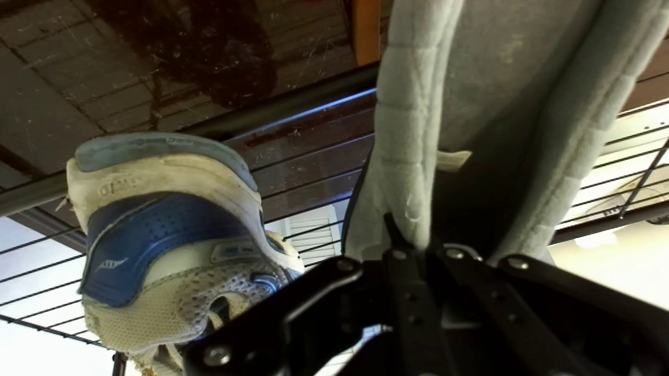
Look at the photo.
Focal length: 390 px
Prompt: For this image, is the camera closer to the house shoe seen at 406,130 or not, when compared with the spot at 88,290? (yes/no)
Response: yes

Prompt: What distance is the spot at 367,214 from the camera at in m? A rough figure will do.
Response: 0.16 m

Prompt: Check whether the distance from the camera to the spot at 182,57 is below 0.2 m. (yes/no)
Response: no

